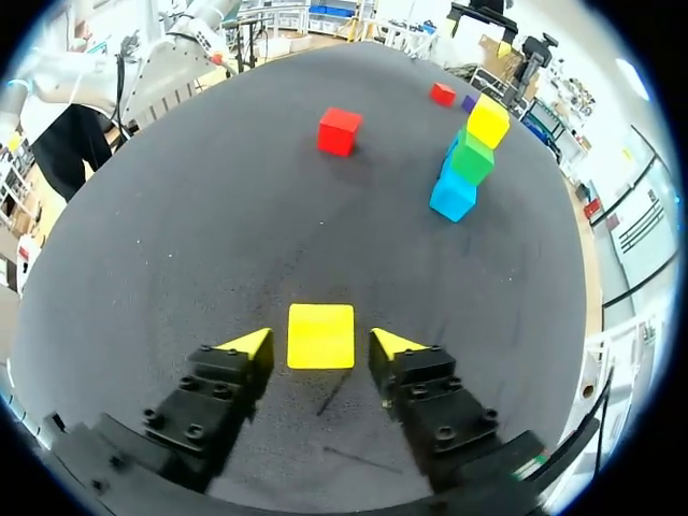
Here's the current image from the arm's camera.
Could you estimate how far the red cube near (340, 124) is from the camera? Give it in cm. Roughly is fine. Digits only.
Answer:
16
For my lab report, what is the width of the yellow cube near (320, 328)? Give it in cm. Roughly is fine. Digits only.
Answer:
3
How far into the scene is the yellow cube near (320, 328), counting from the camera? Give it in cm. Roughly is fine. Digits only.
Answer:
10
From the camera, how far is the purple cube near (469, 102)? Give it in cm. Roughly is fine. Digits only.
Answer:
29
